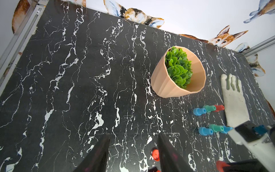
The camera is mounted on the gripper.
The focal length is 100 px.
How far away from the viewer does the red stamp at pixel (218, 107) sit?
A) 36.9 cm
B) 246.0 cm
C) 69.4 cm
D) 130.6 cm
A
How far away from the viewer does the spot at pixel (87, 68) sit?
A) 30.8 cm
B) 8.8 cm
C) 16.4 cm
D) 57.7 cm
A
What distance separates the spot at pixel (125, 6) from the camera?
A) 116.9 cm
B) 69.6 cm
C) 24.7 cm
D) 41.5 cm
D
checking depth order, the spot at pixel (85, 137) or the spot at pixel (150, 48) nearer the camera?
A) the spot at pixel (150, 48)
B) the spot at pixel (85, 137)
B
